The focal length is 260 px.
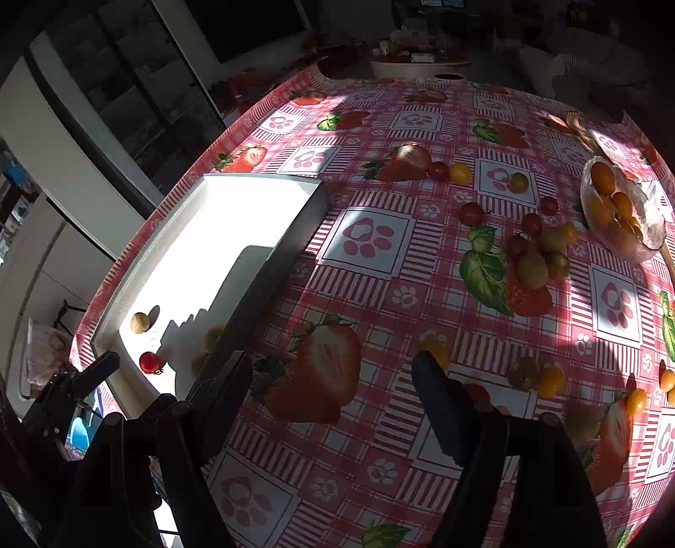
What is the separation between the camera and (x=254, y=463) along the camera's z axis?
0.495 ft

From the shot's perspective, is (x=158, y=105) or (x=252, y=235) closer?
(x=252, y=235)

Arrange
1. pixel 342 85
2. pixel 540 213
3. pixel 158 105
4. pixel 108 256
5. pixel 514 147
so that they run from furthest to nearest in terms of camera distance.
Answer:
pixel 158 105, pixel 108 256, pixel 342 85, pixel 514 147, pixel 540 213

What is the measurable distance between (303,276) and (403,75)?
5.574 feet

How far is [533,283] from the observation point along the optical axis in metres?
0.15

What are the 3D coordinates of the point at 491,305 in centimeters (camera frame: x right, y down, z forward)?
(11.6, 1.3, 16.2)

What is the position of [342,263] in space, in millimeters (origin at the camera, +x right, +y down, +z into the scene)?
(9, -21, 215)

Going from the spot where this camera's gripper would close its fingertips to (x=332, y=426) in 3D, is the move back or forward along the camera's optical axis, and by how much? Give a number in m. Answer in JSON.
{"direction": "forward", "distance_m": 0.025}

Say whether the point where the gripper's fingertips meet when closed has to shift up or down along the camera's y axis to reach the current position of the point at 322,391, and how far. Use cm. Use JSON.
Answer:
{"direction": "down", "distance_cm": 3.4}

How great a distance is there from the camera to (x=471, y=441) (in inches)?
2.37

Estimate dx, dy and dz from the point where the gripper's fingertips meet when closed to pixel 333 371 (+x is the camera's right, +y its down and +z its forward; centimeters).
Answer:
(0.0, 2.1, 4.4)

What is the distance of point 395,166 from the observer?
0.856ft

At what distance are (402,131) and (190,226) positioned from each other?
31.7cm

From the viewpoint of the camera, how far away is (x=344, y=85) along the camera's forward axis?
0.47m

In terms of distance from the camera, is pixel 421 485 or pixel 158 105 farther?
pixel 158 105

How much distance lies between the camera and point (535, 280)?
14.5 centimetres

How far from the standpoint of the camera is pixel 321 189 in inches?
9.03

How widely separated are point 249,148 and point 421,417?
44.3 centimetres

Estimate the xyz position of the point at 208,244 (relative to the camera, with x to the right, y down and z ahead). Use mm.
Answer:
(-143, -51, 277)

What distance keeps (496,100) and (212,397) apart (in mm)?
558

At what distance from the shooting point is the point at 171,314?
0.24m

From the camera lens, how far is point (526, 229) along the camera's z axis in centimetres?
17.2

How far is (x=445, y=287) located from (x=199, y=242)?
0.893ft

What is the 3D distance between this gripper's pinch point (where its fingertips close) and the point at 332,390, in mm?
50

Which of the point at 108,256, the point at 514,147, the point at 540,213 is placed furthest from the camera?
the point at 108,256

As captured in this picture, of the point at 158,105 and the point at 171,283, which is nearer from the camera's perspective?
the point at 171,283

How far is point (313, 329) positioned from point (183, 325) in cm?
13.7
